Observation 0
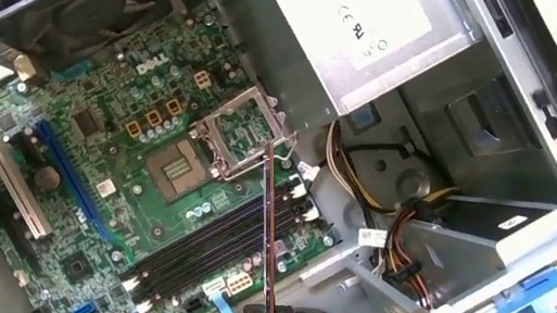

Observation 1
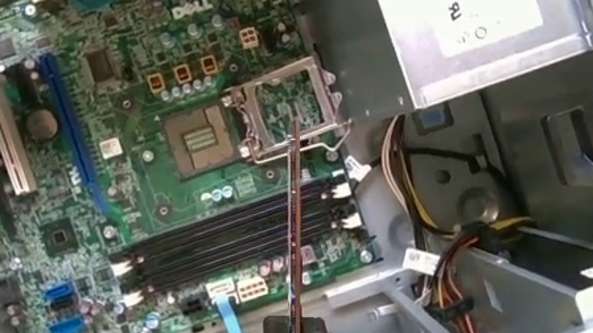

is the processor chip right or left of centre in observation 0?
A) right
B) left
B
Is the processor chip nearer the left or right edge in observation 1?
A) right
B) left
B
